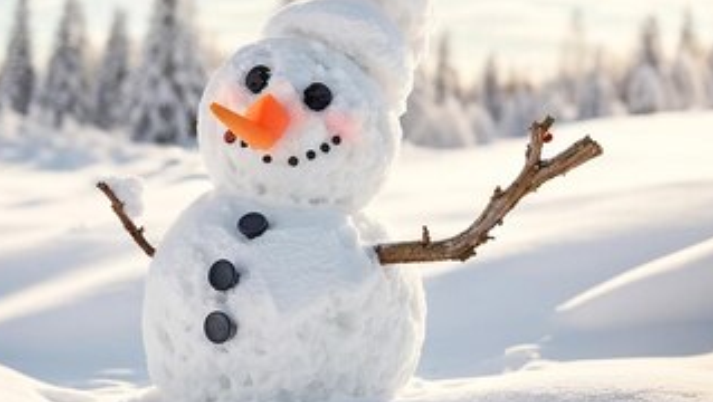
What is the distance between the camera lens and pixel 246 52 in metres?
3.90

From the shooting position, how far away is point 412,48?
428 cm

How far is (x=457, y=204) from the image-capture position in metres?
10.5

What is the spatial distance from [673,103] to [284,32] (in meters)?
49.7

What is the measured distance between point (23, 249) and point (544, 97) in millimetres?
58719

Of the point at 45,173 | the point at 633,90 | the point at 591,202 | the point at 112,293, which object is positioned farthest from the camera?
the point at 633,90

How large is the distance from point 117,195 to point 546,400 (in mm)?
2221

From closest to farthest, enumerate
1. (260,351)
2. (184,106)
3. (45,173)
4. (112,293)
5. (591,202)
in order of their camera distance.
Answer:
(260,351), (112,293), (591,202), (45,173), (184,106)

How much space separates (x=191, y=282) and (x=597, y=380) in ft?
5.48

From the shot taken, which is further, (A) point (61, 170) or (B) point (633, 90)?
(B) point (633, 90)

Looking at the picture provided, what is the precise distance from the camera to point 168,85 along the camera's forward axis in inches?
1180

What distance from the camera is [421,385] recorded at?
4555 mm

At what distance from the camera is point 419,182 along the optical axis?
13.8 metres

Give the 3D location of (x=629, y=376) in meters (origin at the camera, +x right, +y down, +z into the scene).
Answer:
(1.10, 0.71, 3.72)

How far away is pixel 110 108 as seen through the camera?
1664 inches

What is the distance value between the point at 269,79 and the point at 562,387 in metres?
1.70

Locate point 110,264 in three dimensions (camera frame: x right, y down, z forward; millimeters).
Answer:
(-2241, 577, 8284)

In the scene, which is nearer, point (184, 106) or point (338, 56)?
point (338, 56)

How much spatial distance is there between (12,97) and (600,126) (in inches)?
1391

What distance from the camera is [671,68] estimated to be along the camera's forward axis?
5482 cm

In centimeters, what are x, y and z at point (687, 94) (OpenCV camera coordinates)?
(1952, -629, 5378)

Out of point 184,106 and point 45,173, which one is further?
point 184,106

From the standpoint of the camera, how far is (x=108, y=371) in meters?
6.10
